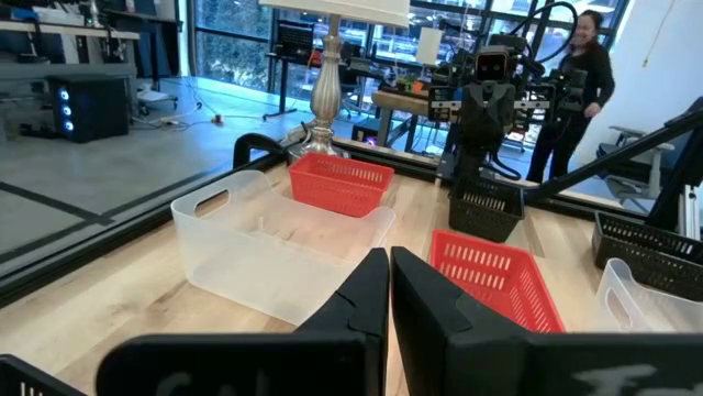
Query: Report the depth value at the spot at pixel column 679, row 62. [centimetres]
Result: 310.7
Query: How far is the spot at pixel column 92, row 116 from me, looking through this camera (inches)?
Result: 120.6
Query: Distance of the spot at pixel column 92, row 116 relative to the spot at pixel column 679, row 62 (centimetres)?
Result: 516.3
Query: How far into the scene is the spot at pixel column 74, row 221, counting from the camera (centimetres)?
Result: 197.3
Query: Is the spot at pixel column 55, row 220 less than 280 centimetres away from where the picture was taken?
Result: yes
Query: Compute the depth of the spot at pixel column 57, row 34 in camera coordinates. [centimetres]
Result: 309.3
